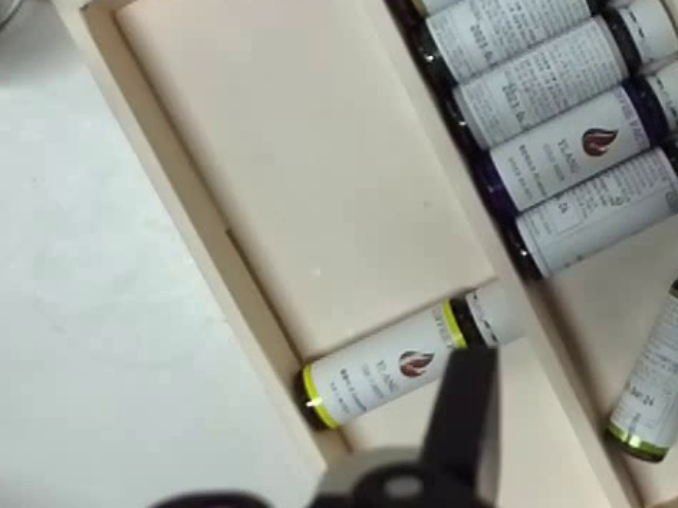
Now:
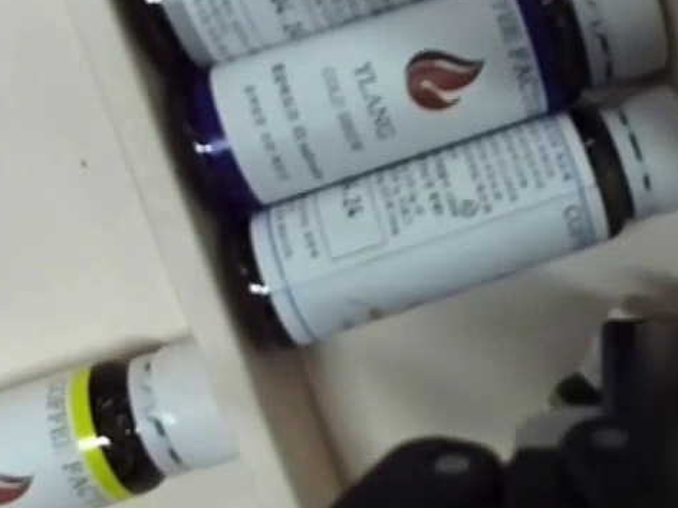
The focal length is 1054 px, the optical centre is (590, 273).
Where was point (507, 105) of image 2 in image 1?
[630, 148]
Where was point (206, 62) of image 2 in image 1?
[486, 148]
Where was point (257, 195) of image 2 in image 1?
[518, 207]
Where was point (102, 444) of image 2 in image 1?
[462, 335]
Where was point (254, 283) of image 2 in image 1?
[523, 250]
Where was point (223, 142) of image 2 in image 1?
[501, 184]
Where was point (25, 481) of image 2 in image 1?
[431, 355]
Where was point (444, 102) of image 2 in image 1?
[601, 151]
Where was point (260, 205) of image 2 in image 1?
[519, 212]
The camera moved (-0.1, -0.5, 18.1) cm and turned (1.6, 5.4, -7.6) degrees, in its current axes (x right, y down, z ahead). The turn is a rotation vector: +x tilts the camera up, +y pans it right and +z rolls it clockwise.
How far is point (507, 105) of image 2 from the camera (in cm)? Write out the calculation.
Same point in image 1: (630, 148)
Lens distortion: small
Without the rotation = (630, 148) rotated by (-1.6, -5.4, 7.6) degrees = (545, 177)
Disparity in y = 177 - 105 = 72 px
Pixels from centre = 177 - 273 = -96 px
Depth = (focal length * move down - pixels from centre * move ahead) / disparity = (1054 * (-0.5) - (-96) * 18.1) / 72 = (-527 - (-1737.6)) / 72 = 1210.6 / 72 = 16.8 cm
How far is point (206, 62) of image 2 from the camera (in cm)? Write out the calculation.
Same point in image 1: (486, 148)
Lens distortion: small
Without the rotation = (486, 148) rotated by (-1.6, -5.4, 7.6) degrees = (401, 157)
Disparity in x = 401 - 206 = 195 px
Pixels from centre = 401 - 590 = -189 px
Depth = (focal length * move right - pixels from centre * move ahead) / disparity = (1054 * (-0.1) - (-189) * 18.1) / 195 = (-105.4 - (-3420.9)) / 195 = 3315.5 / 195 = 17.0 cm
